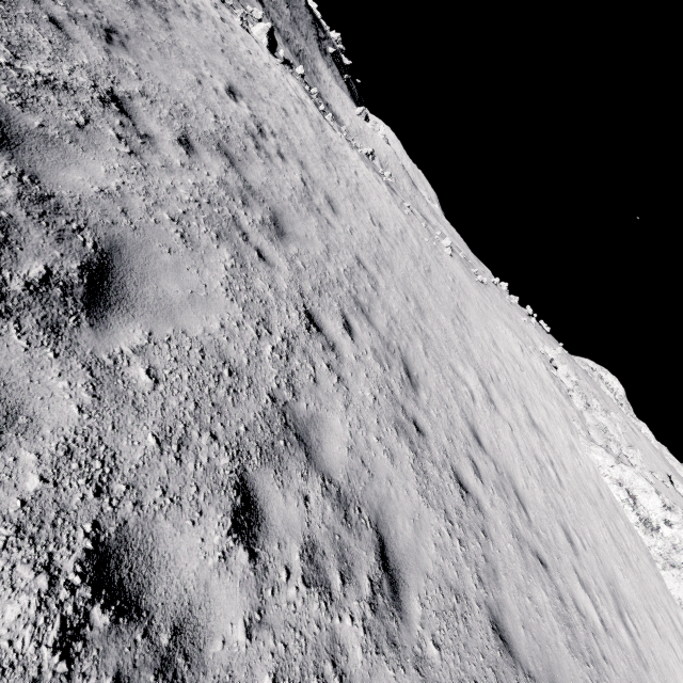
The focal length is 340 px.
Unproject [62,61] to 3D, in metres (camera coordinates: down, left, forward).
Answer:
(-3.60, 3.59, 4.39)

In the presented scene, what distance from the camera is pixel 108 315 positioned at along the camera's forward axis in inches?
115

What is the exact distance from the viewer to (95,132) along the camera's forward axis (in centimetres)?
411

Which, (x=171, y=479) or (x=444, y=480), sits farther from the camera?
(x=444, y=480)

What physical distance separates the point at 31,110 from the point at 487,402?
36.4 ft

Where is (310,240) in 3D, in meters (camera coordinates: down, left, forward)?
(-2.22, 0.69, 7.50)

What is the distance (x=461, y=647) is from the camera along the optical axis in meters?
4.03

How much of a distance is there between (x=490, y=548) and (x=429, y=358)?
4.43 metres

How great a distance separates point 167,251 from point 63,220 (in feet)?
3.22

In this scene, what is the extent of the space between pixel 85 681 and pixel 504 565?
6279 mm

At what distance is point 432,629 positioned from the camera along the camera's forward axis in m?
3.85

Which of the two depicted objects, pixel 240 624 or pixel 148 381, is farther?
pixel 148 381

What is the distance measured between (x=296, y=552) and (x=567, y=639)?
21.0 feet

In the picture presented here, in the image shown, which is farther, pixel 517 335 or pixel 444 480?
pixel 517 335

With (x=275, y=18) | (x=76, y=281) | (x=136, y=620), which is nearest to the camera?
(x=136, y=620)

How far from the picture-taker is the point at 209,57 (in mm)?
9688

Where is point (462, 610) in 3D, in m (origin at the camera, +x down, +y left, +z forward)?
(3.48, -1.56, 4.41)

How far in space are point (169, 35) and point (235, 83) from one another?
7.10 feet

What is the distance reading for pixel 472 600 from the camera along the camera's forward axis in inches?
185

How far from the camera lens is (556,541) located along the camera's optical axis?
27.3 feet

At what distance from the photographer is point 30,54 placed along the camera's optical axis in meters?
3.99

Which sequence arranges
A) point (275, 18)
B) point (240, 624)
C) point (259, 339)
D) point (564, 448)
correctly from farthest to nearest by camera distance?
point (275, 18)
point (564, 448)
point (259, 339)
point (240, 624)

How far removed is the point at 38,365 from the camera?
2330 millimetres
